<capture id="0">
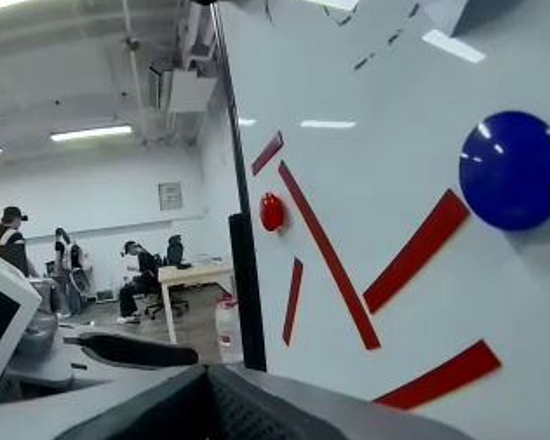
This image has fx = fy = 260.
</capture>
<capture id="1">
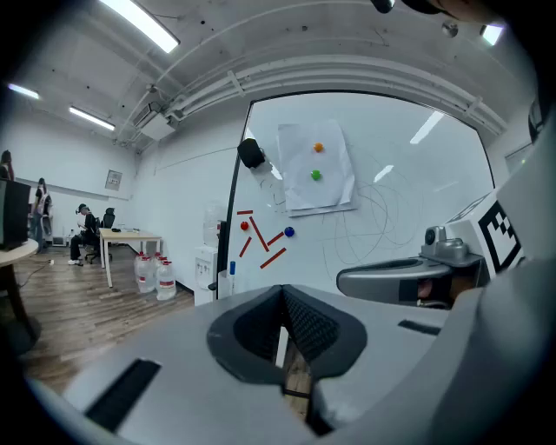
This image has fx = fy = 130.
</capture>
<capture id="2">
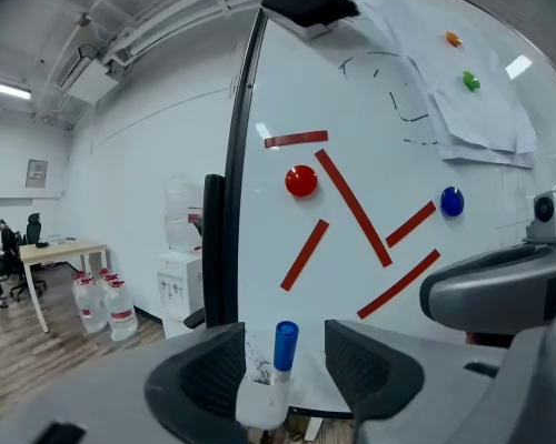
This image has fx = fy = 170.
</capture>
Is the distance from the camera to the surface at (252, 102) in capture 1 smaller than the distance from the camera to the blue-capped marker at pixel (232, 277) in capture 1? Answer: No
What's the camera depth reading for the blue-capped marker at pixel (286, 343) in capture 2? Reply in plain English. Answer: That's 96 mm.
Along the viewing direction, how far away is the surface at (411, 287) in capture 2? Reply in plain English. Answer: About 131 mm.
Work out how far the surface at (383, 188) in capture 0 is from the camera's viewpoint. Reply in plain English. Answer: I'd estimate 108 mm.
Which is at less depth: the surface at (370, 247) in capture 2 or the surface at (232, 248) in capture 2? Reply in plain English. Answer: Going with the surface at (370, 247) in capture 2.
